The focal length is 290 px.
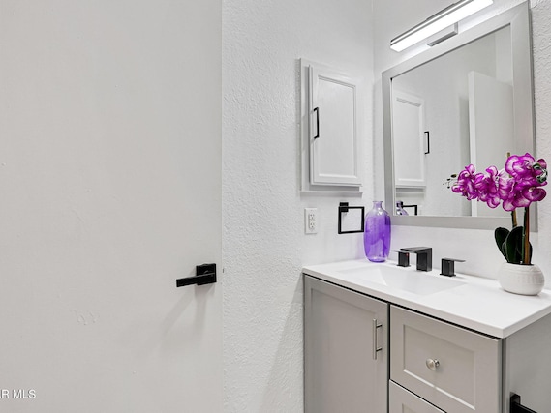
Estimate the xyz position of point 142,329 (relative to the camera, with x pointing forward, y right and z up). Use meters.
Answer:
(0.92, -0.42, -0.39)

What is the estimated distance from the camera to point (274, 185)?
1.32m

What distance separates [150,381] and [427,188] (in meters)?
1.41

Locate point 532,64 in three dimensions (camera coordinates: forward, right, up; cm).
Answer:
(102, 92, 51)

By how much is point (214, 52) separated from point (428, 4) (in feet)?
3.57

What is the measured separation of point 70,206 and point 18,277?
0.71 ft

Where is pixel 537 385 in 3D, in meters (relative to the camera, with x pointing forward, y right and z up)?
(0.82, 0.76, -0.52)

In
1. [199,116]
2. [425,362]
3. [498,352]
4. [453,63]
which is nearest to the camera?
[498,352]

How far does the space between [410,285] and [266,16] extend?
1.37m

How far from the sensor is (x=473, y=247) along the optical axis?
3.97 ft

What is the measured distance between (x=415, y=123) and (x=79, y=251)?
1517 millimetres

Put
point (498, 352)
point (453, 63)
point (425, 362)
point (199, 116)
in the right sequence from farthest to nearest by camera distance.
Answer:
1. point (453, 63)
2. point (199, 116)
3. point (425, 362)
4. point (498, 352)

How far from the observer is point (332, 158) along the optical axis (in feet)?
4.76

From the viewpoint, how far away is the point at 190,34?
101 centimetres

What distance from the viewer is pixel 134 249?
0.91 metres

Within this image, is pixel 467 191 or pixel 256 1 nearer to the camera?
pixel 467 191

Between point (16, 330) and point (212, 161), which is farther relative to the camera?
point (212, 161)

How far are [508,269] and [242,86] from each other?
3.95 ft

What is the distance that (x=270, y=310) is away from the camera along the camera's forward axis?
1300 mm

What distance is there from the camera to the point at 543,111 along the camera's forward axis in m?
1.00

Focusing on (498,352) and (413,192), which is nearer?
(498,352)

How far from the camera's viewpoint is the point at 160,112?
954 millimetres

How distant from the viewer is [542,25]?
1004mm
